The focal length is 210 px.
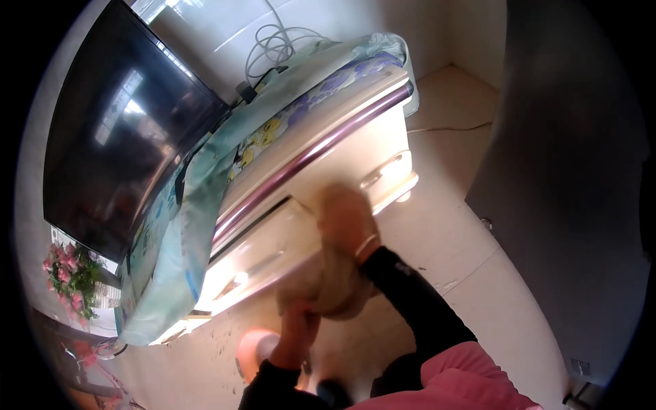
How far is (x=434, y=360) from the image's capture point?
19.1 cm

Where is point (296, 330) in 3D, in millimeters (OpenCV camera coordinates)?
(-62, 184, 279)

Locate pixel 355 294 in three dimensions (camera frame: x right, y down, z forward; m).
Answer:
(0.029, 0.138, 0.322)

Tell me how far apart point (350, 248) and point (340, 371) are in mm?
491

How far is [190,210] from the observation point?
312mm

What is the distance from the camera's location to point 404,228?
64.5 centimetres

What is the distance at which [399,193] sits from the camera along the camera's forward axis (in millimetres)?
583

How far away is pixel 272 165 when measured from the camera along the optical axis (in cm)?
31.1

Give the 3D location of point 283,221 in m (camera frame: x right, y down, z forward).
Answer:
(-0.127, 0.028, 0.488)

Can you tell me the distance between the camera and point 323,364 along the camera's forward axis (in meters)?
0.555

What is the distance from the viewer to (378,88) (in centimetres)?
29.0

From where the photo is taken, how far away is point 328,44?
392 millimetres

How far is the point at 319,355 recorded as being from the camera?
0.576 meters
